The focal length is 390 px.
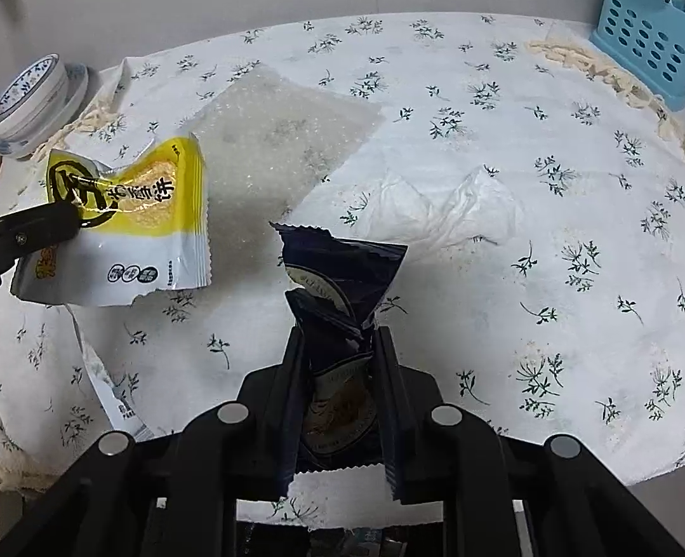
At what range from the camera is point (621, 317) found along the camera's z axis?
9.65 inches

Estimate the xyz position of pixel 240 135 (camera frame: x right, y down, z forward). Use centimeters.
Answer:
(-10.3, -14.2, 36.4)

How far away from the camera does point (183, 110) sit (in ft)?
1.303

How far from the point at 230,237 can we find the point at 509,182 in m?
0.241

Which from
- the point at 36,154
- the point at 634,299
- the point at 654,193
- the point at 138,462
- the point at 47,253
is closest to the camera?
the point at 138,462

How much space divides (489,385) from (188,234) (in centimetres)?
20.7

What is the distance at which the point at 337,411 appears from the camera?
0.381 ft

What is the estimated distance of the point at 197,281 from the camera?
0.161 metres

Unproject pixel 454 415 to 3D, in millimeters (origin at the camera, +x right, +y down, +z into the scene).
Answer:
(23, 29, 77)

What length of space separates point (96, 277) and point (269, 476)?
14.0 cm

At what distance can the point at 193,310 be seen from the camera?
293 mm

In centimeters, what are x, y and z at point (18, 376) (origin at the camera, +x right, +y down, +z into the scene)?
(-32.4, 10.7, 28.5)

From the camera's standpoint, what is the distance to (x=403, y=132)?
34.0 cm

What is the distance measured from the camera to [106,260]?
0.158m

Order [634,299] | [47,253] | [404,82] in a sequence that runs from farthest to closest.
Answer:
[404,82]
[634,299]
[47,253]

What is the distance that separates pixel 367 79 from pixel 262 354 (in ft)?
0.981

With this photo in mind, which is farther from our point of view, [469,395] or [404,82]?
[404,82]

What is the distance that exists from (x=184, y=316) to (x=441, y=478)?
0.876 feet

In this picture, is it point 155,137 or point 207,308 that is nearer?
point 207,308

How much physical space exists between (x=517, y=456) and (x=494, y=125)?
1.106ft

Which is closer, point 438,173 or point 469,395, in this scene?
point 469,395

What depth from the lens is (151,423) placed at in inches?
10.20

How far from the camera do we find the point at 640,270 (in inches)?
10.08
